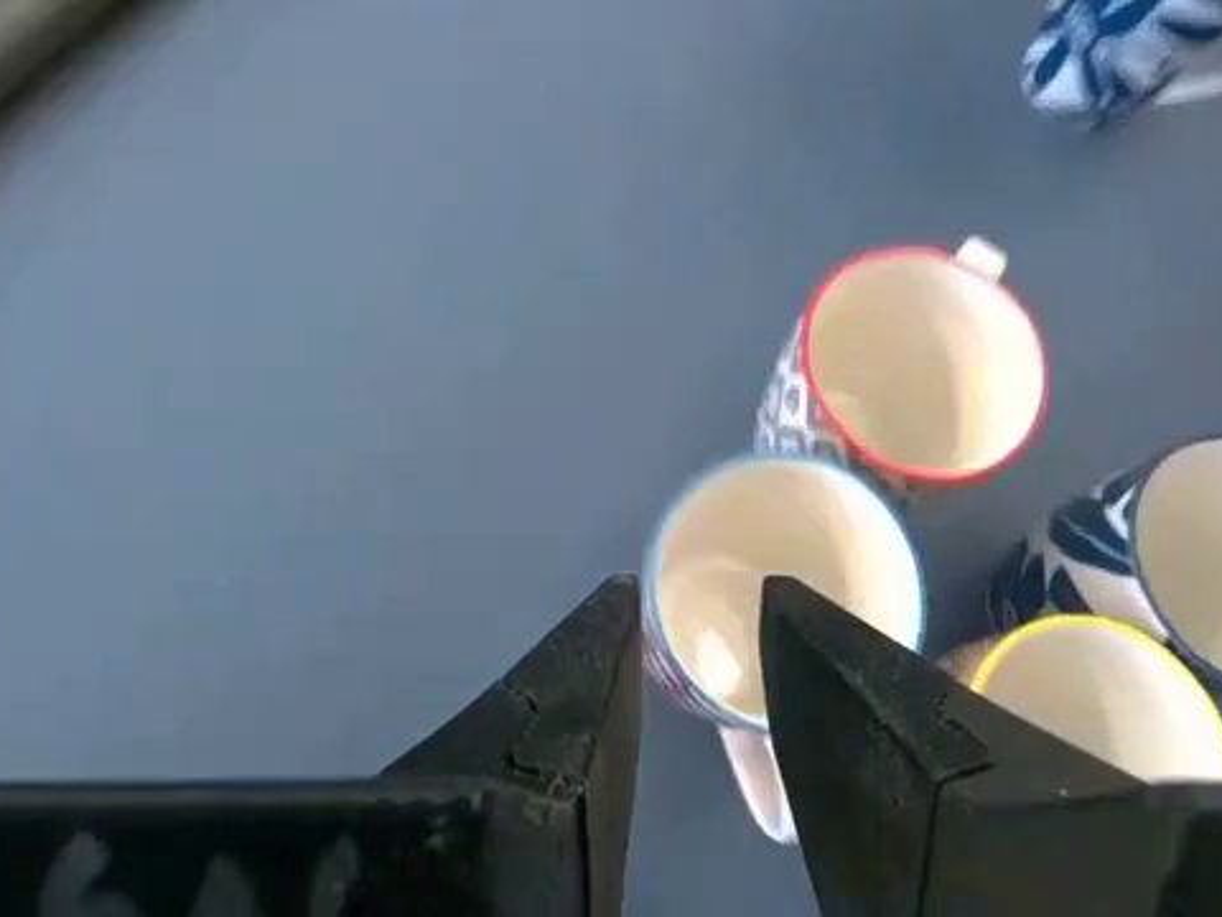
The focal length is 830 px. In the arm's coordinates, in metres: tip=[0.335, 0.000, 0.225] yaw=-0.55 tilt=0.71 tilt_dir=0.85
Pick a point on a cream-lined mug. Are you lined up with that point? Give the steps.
Cream-lined mug: pixel (749, 538)
Spot straight below the gripper: (571, 716)
Error right in the image ≈ 0.052 m
Error up in the image ≈ 0.052 m
Image right, in the arm's axes = (cos(yaw), sin(yaw)) = (cos(-0.55), sin(-0.55)) = (0.853, -0.523)
Image up, in the arm's axes = (-sin(yaw), cos(yaw)) = (0.523, 0.853)
Move = error right · image right + error up · image up = 0.052 · (0.853, -0.523) + 0.052 · (0.523, 0.853) = (0.072, 0.017) m
New position = tip + move = (0.335, 0.000) + (0.072, 0.017) = (0.407, 0.017) m
Length of the move = √(0.072² + 0.017²) = 0.074 m
Lined up (within 0.02 m)? 0.074 ≥ 0.02, so no
